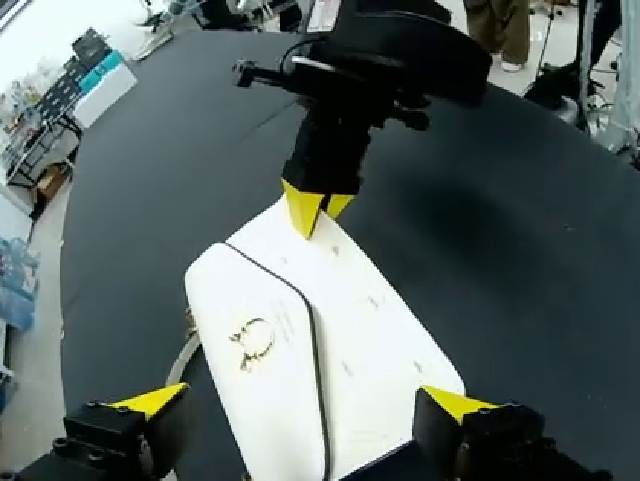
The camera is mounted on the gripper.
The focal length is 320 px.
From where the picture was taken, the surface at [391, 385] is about 0.148m away.
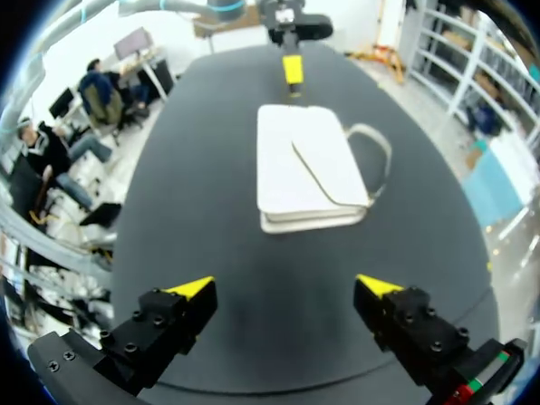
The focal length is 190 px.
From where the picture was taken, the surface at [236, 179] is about 0.305m away.
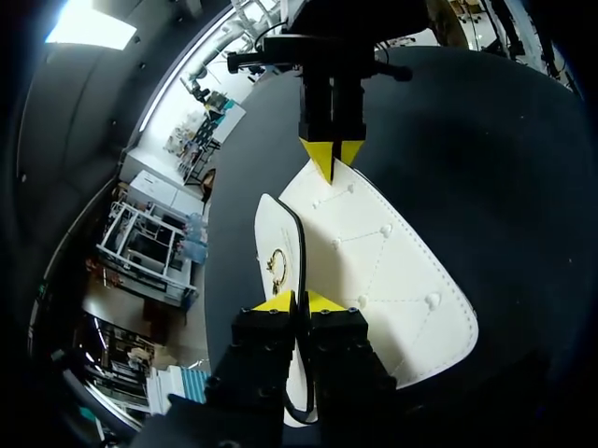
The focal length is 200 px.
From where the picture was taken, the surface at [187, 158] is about 4.585m away.
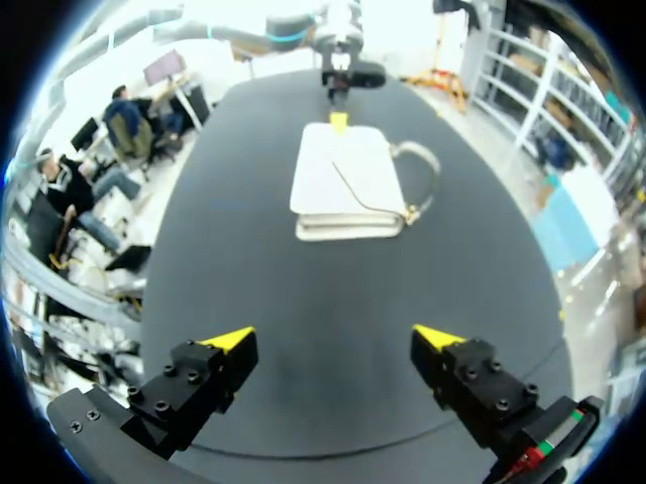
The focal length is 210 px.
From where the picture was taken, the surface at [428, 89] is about 2.392m away.
